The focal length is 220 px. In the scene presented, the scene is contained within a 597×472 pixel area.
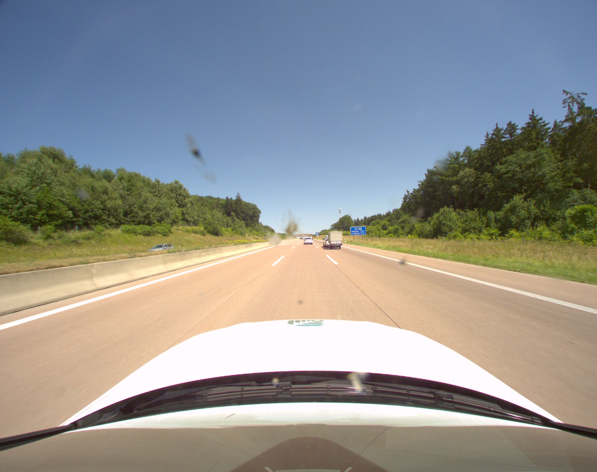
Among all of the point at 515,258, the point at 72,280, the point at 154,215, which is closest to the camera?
the point at 72,280

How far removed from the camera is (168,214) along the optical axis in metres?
63.7

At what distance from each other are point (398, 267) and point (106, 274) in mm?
11420

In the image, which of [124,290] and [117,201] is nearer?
[124,290]

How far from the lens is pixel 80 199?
41.4 metres

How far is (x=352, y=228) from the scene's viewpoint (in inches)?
2031

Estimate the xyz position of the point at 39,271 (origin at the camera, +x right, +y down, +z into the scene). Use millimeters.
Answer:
(-6581, 903, 5583)

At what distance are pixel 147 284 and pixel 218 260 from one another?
821cm

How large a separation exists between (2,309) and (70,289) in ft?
4.77

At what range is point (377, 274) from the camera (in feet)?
28.6

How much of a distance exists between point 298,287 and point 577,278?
9121 mm

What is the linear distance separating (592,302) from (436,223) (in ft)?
157

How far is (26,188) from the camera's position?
105ft

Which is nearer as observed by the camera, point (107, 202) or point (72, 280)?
point (72, 280)

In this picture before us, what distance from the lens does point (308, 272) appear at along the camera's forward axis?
31.7 ft

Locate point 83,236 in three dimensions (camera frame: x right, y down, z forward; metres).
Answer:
(-31.91, 0.30, 32.54)

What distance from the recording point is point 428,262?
1225cm

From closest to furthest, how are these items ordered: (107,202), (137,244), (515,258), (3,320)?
(3,320), (515,258), (137,244), (107,202)

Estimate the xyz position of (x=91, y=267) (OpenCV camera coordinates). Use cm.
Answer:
(-653, 101, 690)

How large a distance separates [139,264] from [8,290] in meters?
3.95

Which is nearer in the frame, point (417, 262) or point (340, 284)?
point (340, 284)

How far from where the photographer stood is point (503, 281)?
7.12m

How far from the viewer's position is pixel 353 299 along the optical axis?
17.7 feet
